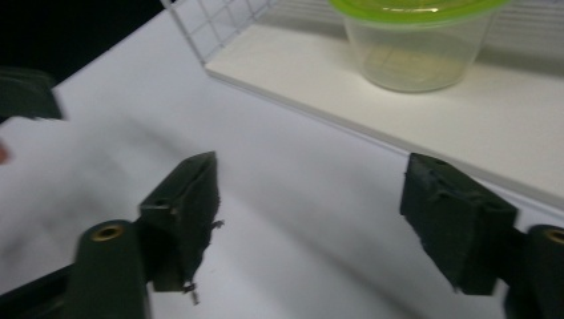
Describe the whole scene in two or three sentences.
Dark gripper fingers reach in over a plain, pale surface. Beyond them, a clear tub with a green lid sits on a white board, with white wire mesh behind it. The upper left corner is dark.
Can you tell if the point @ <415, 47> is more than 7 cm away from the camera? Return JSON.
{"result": true}
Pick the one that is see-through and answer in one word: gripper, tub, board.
Tub
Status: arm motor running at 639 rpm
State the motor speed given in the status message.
639 rpm
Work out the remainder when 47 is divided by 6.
5
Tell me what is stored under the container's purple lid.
The lid is green, not purple.
